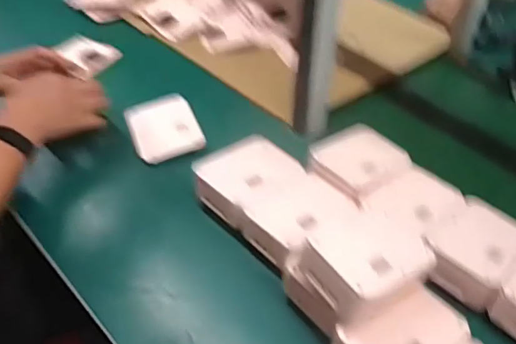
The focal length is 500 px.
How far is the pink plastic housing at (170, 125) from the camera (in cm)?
79.5
